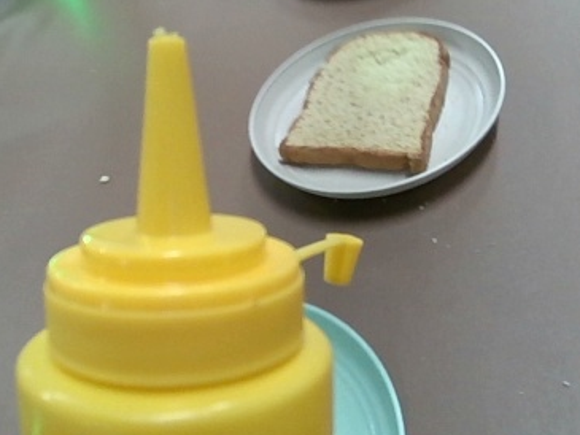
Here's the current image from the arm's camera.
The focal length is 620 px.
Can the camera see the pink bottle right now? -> no
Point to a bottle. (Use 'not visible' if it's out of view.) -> (169, 419)
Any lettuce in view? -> no
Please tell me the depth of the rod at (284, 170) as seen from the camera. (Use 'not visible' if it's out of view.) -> not visible
